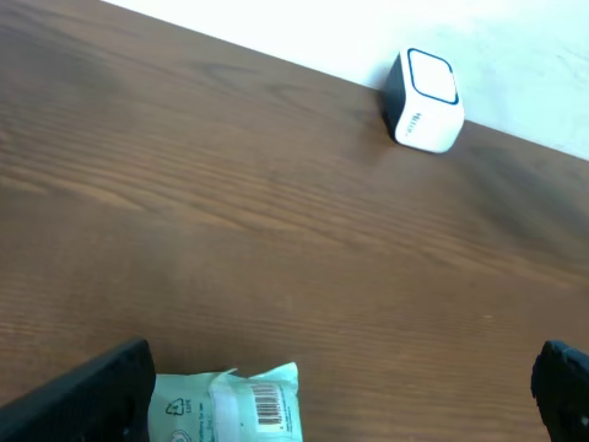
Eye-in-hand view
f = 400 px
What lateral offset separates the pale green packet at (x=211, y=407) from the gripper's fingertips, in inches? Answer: left: 2.4 in
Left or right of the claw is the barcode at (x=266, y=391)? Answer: left
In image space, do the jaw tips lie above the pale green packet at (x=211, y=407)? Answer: yes
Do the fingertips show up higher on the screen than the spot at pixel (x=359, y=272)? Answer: no
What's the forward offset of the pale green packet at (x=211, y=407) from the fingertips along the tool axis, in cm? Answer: 6.0 cm
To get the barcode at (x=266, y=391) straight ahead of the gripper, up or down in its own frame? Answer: down
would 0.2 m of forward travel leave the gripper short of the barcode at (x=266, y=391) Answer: no
